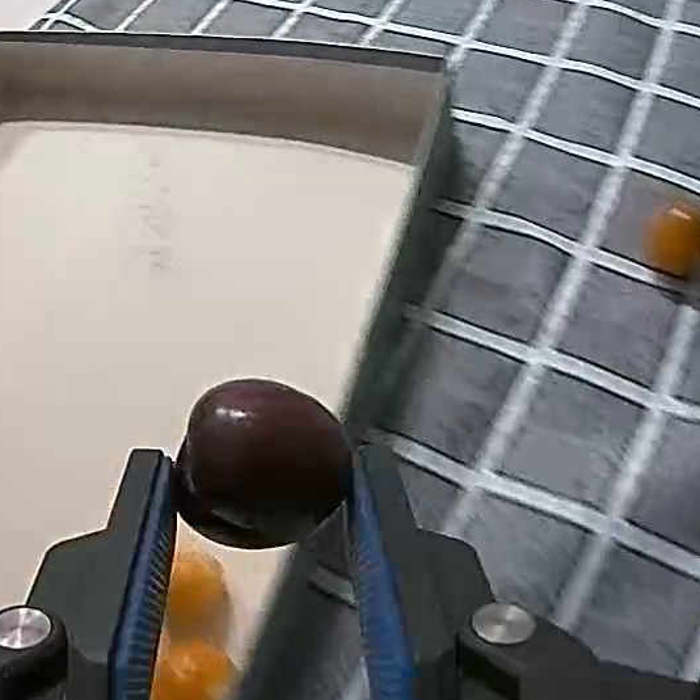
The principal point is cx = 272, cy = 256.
Question: How is the dark plum positioned relative to the camera? Give its x, y, z in centimeters, where the axes are x right, y down, z forward.
Answer: (0.1, 2.7, 11.3)

